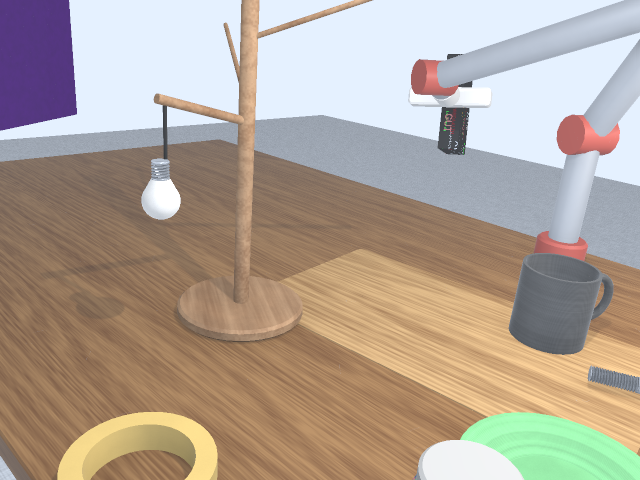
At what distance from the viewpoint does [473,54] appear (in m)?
0.889

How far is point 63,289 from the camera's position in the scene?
2.252 ft

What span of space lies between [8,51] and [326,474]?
5.153 meters

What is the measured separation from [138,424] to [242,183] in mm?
265

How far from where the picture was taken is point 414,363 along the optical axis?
59.1cm

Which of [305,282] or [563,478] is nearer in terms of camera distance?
[563,478]

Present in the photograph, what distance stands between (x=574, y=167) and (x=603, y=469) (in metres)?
0.505

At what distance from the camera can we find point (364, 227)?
980 millimetres

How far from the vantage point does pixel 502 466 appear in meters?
0.312

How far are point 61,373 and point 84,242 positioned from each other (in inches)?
13.09

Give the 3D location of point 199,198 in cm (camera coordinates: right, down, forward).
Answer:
(-22.1, -7.6, 106.2)

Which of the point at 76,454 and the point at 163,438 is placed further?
the point at 163,438

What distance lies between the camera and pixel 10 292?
0.669 meters

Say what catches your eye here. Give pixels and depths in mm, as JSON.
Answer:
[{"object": "bolt", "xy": [614, 379], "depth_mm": 558}]

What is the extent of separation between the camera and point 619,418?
530 millimetres

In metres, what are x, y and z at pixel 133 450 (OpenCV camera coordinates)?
(-0.143, 0.162, 0.444)

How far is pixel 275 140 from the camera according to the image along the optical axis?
5.150 metres

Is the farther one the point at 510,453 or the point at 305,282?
the point at 305,282
